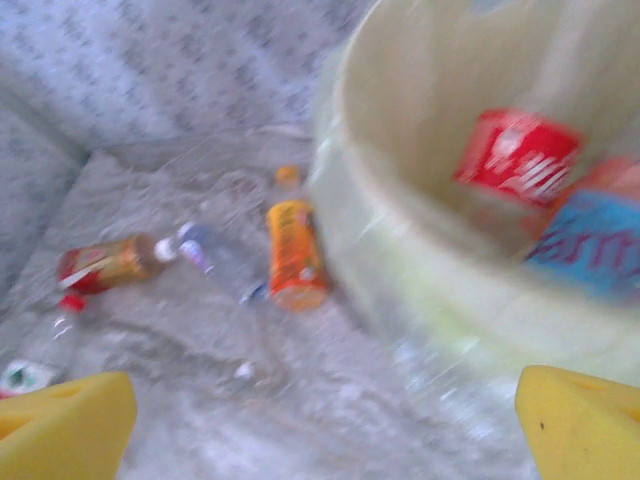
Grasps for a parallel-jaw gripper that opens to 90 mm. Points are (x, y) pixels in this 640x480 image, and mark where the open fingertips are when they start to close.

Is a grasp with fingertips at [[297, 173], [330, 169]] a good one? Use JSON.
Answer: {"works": false, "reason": "slips"}

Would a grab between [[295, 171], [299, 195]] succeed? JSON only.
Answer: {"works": true}

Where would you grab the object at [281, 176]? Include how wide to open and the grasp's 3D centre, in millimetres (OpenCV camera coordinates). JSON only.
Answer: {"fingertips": [[278, 186], [311, 181]], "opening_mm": 52, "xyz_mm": [-39, -82, 573]}

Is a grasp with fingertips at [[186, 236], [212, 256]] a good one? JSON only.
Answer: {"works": false, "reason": "finger_hits_object"}

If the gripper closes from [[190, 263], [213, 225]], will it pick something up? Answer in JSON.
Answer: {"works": true}

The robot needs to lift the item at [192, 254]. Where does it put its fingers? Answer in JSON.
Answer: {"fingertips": [[184, 256], [214, 241]]}

